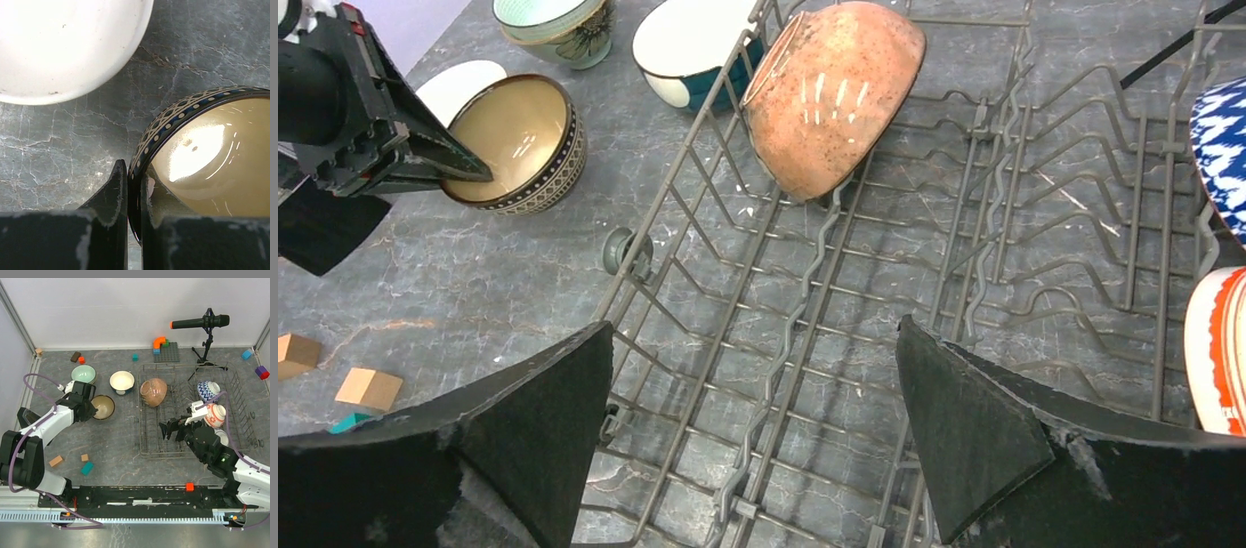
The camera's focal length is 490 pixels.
(1) is the pale green bowl at column 558, row 23 more right than the gripper fingers
(A) No
(B) Yes
Solution: (A)
(2) is the blue-white zigzag bowl at column 1220, row 148 more right than the gripper fingers
(A) Yes
(B) No
Solution: (A)
(3) is the orange-brown speckled bowl at column 831, row 92 more right than the gripper fingers
(A) No
(B) Yes
Solution: (B)
(4) is the red-white bowl at column 1220, row 354 more right than the gripper fingers
(A) No
(B) Yes
Solution: (B)
(5) The orange-brown speckled bowl at column 831, row 92 — how far ahead of the fingertips along the approach axis?
(A) 2.4 cm
(B) 8.5 cm
(C) 16.0 cm
(D) 4.5 cm
Solution: (C)
